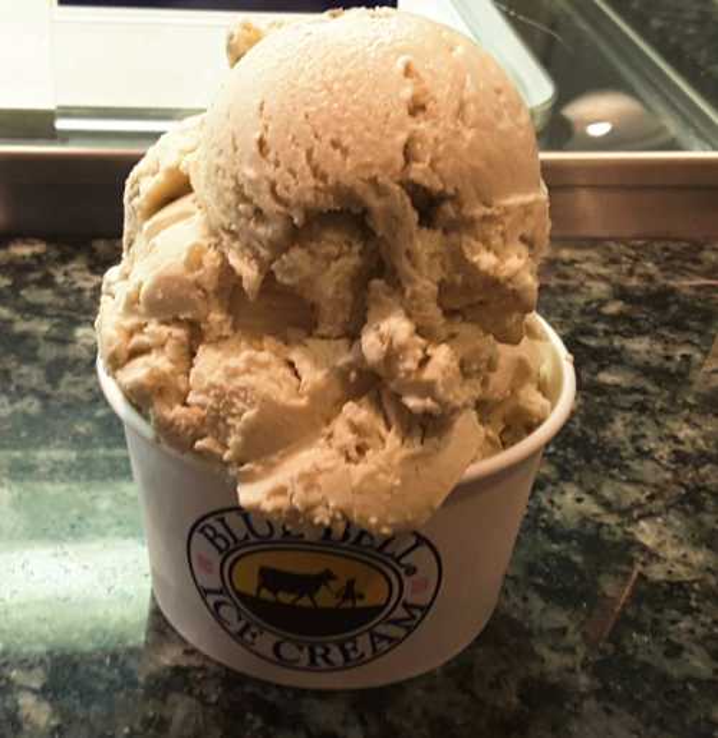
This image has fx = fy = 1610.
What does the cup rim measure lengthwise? ~9.1 centimeters
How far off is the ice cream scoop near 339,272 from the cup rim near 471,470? ~4.8 centimeters
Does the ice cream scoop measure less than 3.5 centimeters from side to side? no
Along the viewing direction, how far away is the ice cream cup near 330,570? ~33.3 centimeters
